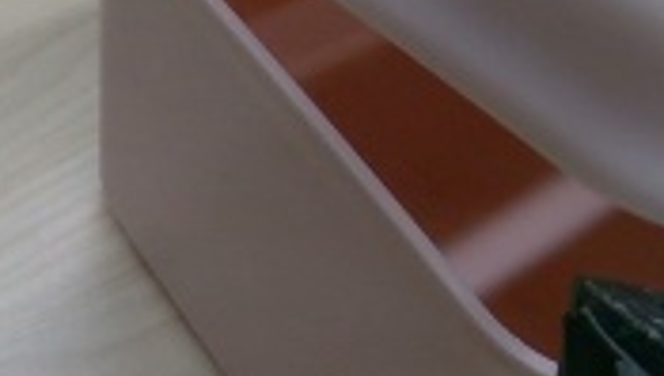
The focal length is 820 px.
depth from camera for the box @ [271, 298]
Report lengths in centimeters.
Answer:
About 19.1 cm
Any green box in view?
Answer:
No
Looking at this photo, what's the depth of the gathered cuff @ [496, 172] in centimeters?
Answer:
Not in the image
